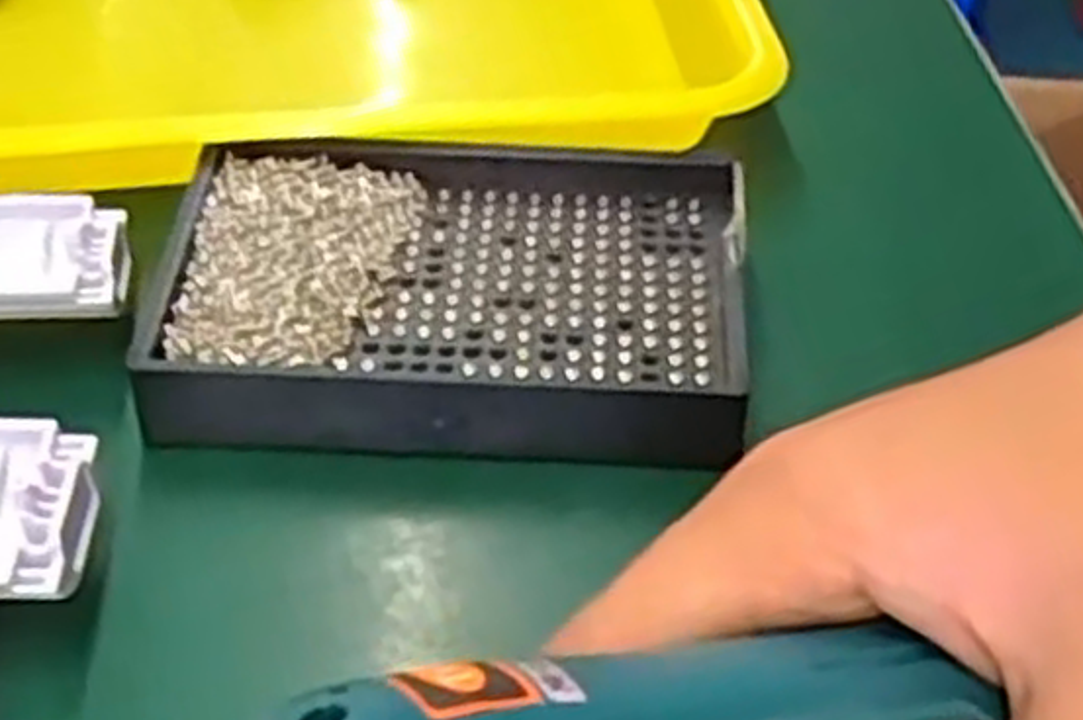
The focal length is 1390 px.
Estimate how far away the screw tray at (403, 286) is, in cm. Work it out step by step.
Opposite edges: (138, 313), (747, 333)
True span ≈ 14.8 cm
Span in pixels = √((747 − 138)² + (333 − 313)²) = 609 px
Depth = focal length × true span ÷ span in pixels = 1390 × 14.8 ÷ 609 = 33.8 cm
